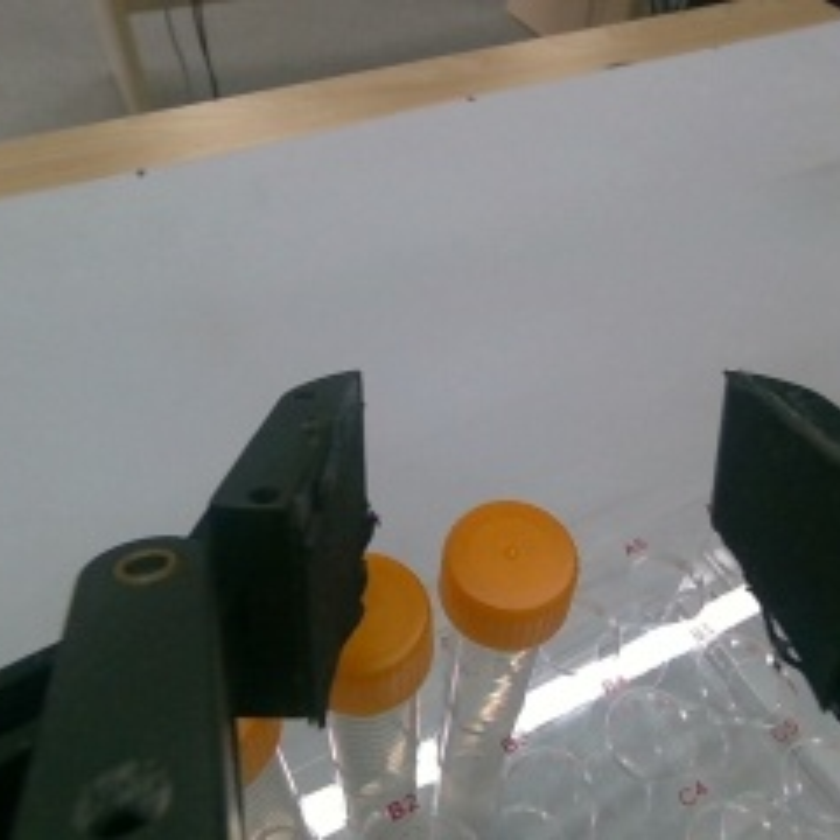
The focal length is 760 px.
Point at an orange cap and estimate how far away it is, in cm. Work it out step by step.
Location: (509, 568)
Opposite edges: (507, 502), (507, 649)
Size in the image = 649 - 502 = 147 px
Physical size: about 2.2 cm
Depth = focal length * physical size / size in the image = 760 * 2.2 / 147 = 11.4 cm
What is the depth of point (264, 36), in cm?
204.9
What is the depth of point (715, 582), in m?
0.25
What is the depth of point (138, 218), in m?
0.37
